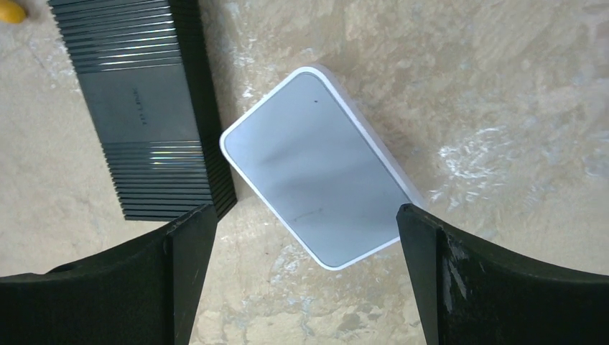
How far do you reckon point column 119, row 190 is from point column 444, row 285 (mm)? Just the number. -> 184
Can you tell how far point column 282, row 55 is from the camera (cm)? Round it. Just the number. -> 16
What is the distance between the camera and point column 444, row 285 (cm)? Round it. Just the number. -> 10
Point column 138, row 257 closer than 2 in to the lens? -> No
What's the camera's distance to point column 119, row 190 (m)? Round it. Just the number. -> 0.19
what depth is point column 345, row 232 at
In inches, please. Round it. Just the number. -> 7
